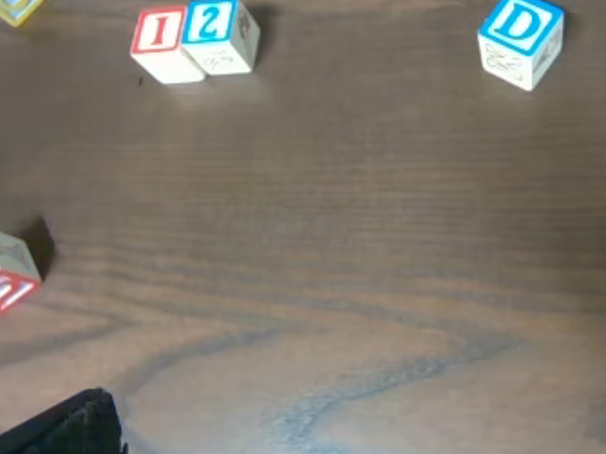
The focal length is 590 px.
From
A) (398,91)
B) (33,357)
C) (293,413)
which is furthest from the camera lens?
(33,357)

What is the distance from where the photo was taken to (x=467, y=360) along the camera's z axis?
252mm

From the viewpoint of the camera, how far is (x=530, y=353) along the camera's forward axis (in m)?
0.24

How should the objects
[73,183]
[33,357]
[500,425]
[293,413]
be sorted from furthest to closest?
[73,183]
[33,357]
[293,413]
[500,425]

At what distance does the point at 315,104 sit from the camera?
0.32m

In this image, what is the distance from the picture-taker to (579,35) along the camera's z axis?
0.28m

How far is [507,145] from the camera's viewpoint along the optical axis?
275mm

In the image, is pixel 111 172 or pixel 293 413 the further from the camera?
pixel 111 172

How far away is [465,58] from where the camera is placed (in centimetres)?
29.7

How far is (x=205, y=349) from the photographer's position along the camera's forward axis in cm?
29.9

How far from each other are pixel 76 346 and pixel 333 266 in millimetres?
143

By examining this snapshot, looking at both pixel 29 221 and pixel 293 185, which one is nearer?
pixel 293 185

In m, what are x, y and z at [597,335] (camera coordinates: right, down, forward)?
(0.126, 0.047, 0.234)

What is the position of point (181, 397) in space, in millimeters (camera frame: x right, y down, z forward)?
(-57, 82, 296)

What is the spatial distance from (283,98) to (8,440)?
10.51 inches

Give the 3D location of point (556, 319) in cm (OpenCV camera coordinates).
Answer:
(11.0, 4.0, 24.3)

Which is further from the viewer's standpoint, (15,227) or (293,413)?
(15,227)

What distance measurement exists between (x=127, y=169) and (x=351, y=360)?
0.17 metres

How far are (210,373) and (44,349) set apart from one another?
0.10 meters

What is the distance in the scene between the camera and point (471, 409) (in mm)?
245

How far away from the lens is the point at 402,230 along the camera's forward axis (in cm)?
28.1

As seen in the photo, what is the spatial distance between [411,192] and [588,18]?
0.13 metres

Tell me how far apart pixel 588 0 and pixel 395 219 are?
0.15 metres
